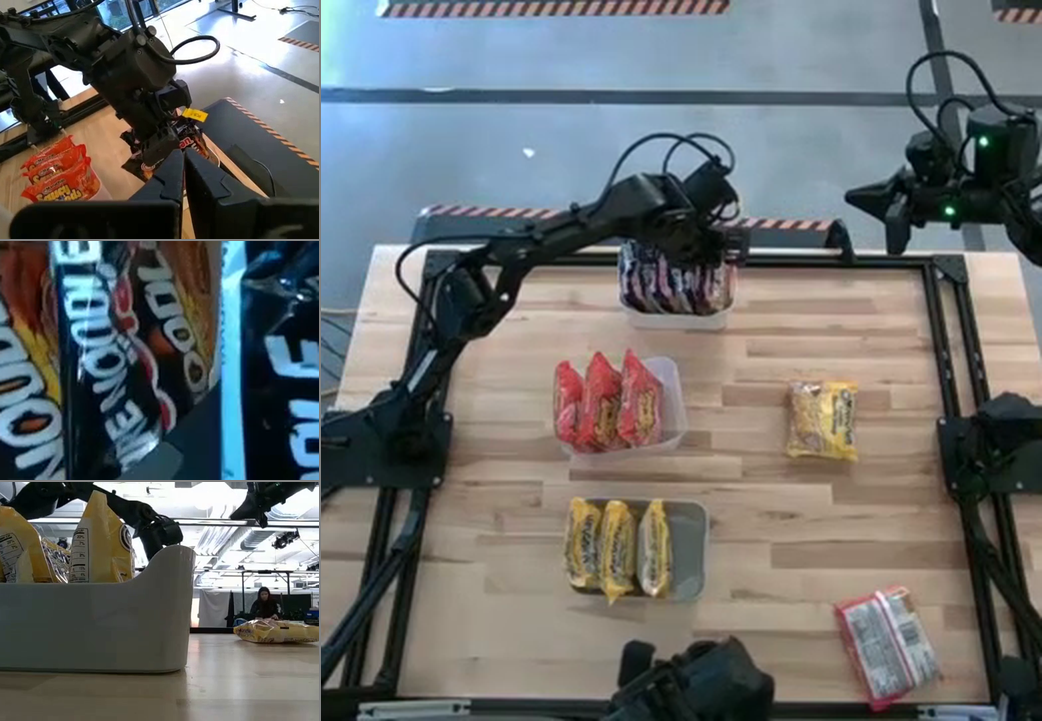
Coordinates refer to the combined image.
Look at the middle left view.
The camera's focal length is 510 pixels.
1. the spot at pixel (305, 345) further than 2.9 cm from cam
yes
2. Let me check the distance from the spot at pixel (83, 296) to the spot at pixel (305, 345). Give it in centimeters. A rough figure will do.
6 cm
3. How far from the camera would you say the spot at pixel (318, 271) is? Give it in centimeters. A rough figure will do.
6 cm
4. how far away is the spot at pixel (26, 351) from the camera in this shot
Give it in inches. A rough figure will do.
5 in
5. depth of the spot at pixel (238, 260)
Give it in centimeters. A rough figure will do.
6 cm
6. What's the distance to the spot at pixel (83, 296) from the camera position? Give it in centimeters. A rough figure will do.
11 cm
